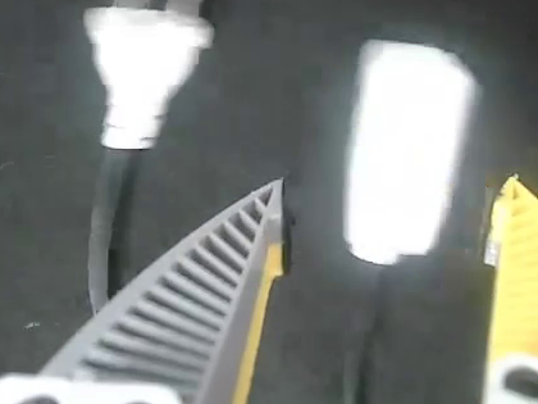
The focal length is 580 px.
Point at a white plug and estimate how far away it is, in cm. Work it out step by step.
Position in the image: (145, 49)
Edge pixels: (98, 69), (198, 55)
Apparent size = √((198 - 98)² + (69 - 55)²) = 101 px
True size ≈ 2.9 cm
Distance from the camera = focal length · true size / apparent size = 580 · 2.9 / 101 = 16.7 cm
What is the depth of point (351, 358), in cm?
18.0
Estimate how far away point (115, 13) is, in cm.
16.3
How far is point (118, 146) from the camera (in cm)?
17.0
